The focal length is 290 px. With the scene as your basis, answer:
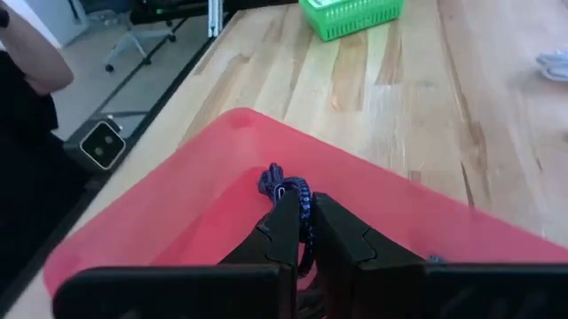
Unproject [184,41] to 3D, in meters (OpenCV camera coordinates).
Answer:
(-0.942, -1.117, 2.766)

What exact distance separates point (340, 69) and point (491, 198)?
234 mm

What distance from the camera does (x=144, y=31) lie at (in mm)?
3009

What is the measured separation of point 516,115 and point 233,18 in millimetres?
514

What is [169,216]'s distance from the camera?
0.845 feet

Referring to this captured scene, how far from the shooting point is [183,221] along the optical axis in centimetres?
26.6

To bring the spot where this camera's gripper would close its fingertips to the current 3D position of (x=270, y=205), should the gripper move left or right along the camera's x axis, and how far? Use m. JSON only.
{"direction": "left", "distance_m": 0.021}

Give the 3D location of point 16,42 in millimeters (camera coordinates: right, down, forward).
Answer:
(-429, -186, 462)

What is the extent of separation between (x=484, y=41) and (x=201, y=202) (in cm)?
38.8

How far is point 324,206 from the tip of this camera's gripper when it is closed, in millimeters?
20

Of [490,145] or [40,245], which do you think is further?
[40,245]

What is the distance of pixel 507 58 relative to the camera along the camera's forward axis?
32.6 cm

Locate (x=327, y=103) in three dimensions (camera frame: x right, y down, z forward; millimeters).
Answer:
(54, -64, 341)

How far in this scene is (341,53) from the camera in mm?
409

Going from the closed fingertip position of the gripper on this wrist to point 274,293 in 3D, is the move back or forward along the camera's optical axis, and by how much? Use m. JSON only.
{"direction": "back", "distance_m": 0.073}

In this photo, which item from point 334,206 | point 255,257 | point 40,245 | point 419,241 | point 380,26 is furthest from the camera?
point 380,26

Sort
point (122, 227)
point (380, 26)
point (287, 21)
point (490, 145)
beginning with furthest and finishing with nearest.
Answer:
point (287, 21), point (380, 26), point (490, 145), point (122, 227)

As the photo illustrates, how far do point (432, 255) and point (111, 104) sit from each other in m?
2.540

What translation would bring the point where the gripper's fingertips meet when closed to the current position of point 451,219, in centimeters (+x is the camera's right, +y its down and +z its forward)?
(8.6, 1.7, 5.4)

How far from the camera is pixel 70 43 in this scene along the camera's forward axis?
3397 mm

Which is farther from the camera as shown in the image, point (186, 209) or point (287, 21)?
point (287, 21)

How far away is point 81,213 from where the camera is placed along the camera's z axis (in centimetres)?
30.5

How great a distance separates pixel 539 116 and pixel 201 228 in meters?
0.327

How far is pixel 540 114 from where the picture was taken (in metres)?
0.264

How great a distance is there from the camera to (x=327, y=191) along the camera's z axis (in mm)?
244

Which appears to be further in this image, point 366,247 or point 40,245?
point 40,245

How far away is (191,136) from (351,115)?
0.630ft
